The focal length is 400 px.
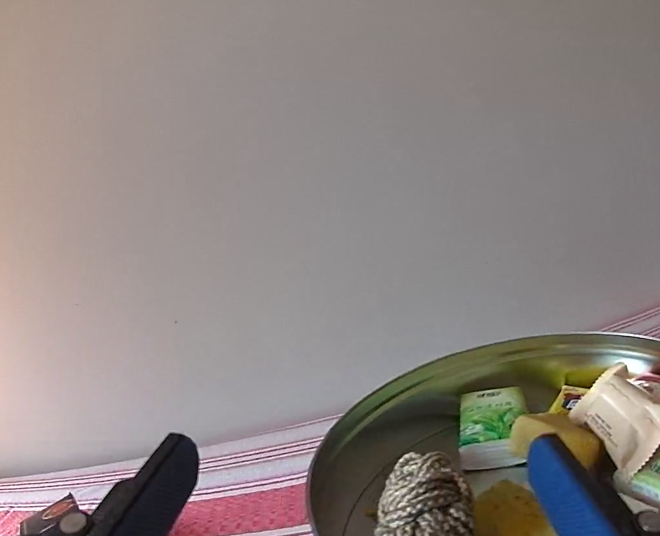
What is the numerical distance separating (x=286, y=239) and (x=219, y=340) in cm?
12.2

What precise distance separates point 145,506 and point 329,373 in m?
0.333

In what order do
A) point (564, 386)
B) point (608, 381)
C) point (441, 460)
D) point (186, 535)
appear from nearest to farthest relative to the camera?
point (441, 460) < point (608, 381) < point (186, 535) < point (564, 386)

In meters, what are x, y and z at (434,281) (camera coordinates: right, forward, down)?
(0.105, 0.390, 0.013)

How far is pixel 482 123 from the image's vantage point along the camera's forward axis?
14.80 inches

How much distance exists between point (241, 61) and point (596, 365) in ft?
1.393

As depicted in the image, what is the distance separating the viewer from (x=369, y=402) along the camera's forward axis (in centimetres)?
25.9

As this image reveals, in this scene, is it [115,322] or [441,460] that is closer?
[441,460]

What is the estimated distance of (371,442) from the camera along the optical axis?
10.11 inches

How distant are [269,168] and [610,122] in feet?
1.340

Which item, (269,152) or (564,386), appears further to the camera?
(269,152)

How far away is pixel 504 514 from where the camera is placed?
5.38 inches

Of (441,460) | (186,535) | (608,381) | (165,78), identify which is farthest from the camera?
(165,78)

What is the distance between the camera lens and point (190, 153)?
370 mm

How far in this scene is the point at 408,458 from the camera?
0.528ft

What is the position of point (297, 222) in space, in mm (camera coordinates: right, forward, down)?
(-32, 381, -44)

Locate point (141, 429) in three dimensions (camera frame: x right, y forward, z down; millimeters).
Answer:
(-221, 394, 176)

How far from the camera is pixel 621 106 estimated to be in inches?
14.88

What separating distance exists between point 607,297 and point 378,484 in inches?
14.33

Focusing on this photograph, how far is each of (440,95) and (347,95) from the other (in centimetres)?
9.5

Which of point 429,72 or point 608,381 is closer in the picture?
point 608,381

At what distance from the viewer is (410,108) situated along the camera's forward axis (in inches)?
14.66

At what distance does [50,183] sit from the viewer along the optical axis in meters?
0.367
